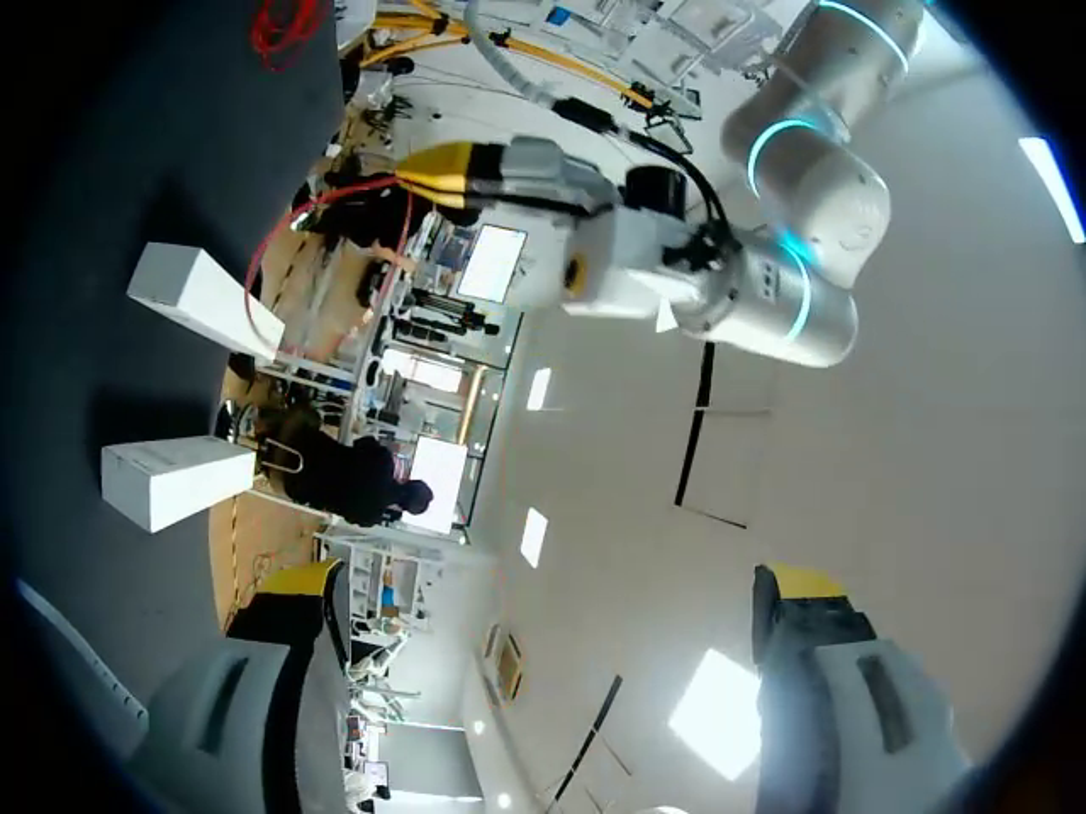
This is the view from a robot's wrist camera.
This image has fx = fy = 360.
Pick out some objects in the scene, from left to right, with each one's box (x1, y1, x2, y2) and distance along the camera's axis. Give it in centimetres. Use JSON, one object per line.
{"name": "computer monitor", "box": [402, 436, 467, 534], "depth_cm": 228.3}
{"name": "computer monitor", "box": [456, 224, 526, 304], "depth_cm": 241.4}

